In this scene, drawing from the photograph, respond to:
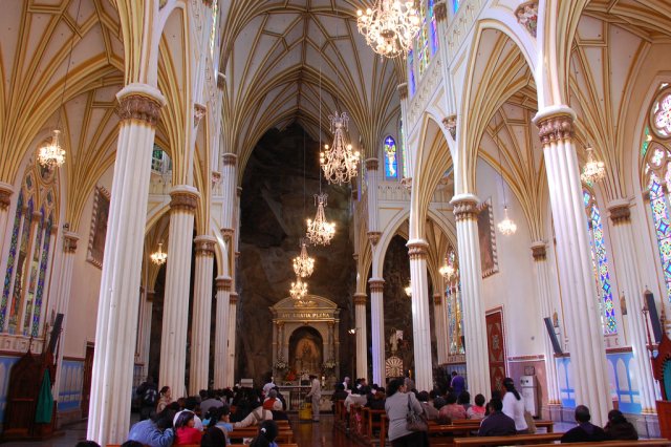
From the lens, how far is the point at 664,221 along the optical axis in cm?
1310

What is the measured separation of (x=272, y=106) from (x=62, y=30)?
16.7 meters

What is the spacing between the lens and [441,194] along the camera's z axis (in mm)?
24047

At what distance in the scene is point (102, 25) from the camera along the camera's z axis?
1310 cm

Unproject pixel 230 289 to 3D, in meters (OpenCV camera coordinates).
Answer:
(-4.63, 2.88, 22.95)

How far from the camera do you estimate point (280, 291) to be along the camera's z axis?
1280 inches

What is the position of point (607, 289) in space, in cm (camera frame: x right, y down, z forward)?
(788, 190, 1515)

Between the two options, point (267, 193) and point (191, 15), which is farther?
point (267, 193)

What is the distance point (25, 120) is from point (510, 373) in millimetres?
17268

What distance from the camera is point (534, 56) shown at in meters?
9.59

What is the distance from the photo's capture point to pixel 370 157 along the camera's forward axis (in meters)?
22.8

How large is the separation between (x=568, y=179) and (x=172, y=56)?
339 inches

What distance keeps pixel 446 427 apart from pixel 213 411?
12.1 ft

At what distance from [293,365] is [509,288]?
16.1 metres

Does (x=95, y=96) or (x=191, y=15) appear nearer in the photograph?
(x=191, y=15)

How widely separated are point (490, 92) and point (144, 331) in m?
20.3

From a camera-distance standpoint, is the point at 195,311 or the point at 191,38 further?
the point at 195,311

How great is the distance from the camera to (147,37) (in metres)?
9.07

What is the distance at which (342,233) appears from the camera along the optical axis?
112 feet

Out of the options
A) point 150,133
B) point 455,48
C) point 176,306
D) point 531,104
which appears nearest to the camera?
point 150,133

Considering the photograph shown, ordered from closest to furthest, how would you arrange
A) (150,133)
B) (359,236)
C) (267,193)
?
(150,133) < (359,236) < (267,193)

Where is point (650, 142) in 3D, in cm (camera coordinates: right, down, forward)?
(828, -214, 1374)

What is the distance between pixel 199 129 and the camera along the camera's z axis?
1496 cm
